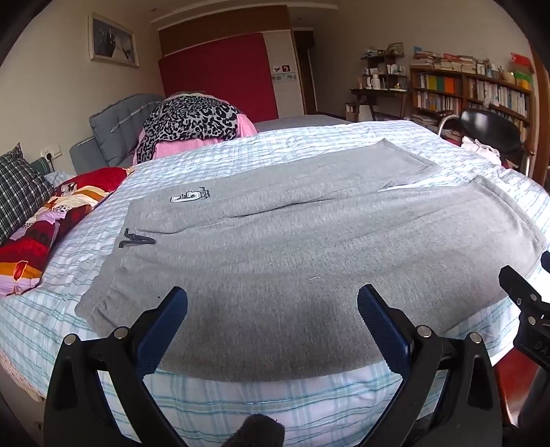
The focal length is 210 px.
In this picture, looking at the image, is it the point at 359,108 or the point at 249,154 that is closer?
the point at 249,154

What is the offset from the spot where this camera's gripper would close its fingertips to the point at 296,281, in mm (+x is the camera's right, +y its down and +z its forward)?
(22, 16, 61)

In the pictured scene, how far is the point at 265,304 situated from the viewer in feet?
0.574

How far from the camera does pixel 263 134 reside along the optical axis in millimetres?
741

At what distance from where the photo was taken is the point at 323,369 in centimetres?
12.4

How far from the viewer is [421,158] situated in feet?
1.370

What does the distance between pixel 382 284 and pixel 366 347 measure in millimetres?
57

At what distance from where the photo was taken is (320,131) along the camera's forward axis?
725 mm

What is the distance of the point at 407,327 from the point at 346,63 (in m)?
4.595

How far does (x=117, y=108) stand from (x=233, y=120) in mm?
1004

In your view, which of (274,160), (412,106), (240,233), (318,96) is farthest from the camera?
(318,96)

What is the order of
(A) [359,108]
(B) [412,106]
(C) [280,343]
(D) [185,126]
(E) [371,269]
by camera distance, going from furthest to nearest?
(A) [359,108]
(B) [412,106]
(D) [185,126]
(E) [371,269]
(C) [280,343]

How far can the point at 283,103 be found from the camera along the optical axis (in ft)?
11.249

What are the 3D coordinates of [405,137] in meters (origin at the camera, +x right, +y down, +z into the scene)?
(0.494, -0.334, 0.623)

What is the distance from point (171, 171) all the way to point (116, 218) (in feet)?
0.977

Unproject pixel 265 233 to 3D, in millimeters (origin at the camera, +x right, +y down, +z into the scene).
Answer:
(-9, 9, 283)

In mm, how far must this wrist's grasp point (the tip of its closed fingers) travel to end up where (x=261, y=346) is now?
58

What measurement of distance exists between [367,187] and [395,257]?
17.0 centimetres

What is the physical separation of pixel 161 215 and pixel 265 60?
364.3 centimetres

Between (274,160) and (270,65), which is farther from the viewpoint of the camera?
(270,65)

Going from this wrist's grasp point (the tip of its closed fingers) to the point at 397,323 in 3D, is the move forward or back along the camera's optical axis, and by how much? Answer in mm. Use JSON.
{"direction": "back", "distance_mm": 62}

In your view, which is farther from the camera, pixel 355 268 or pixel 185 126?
pixel 185 126

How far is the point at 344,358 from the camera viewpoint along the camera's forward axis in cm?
12.6

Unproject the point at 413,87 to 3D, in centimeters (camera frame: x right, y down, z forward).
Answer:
(174.4, -172.3, 173.6)

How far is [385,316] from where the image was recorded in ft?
0.247

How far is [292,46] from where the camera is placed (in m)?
2.881

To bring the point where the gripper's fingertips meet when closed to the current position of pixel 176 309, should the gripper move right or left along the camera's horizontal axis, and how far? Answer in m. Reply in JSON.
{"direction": "left", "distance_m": 0.046}
